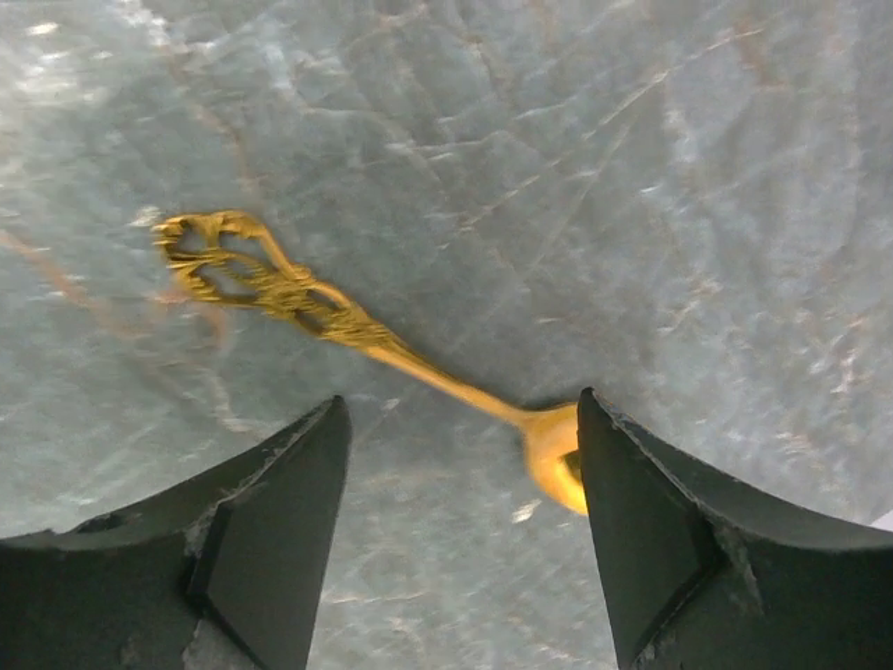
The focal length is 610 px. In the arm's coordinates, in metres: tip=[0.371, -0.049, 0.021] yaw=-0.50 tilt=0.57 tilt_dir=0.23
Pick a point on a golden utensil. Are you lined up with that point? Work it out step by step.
Golden utensil: at (276, 286)
Spot straight below the gripper: (437, 379)
Offset right in the image ≈ -0.037 m
Offset up in the image ≈ 0.034 m
Image right, in the arm's axes = (cos(yaw), sin(yaw)) = (cos(-0.50), sin(-0.50)) = (0.878, -0.479)
Image up, in the arm's axes = (-sin(yaw), cos(yaw)) = (0.479, 0.878)
Move = offset right × image right + offset up × image up = -0.037 × (0.878, -0.479) + 0.034 × (0.479, 0.878) = (-0.016, 0.048) m
New position = tip + move = (0.371, -0.049) + (-0.016, 0.048) = (0.355, -0.001) m
Length of the move = √((-0.016)² + 0.048²) = 0.051 m
Lined up (within 0.02 m)? 0.051 ≥ 0.02, so no
